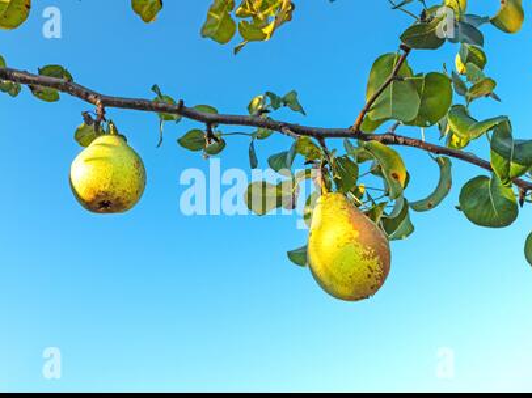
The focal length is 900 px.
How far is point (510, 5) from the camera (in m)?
0.773
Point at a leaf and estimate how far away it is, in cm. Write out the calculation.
Location: (395, 93)
Edge pixels: (383, 55), (401, 121)
Size in the image = √((401 - 383)² + (121 - 55)²) = 68 px
Actual size ≈ 5.9 cm
Depth = focal length × actual size / size in the image = 900 × 5.9 / 68 = 78.1 cm
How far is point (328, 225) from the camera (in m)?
0.766
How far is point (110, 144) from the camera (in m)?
0.787
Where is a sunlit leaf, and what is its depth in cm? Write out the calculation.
Location: (489, 202)
Edge pixels: (461, 189), (516, 216)
Size in the image = √((516 - 461)² + (216 - 189)²) = 61 px
Actual size ≈ 5.3 cm
Depth = focal length × actual size / size in the image = 900 × 5.3 / 61 = 78.2 cm
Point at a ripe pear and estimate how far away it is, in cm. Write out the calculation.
Location: (346, 249)
Edge pixels: (325, 194), (364, 297)
Size in the image = √((364 - 325)² + (297 - 194)²) = 110 px
Actual size ≈ 9.1 cm
Depth = focal length × actual size / size in the image = 900 × 9.1 / 110 = 74.5 cm
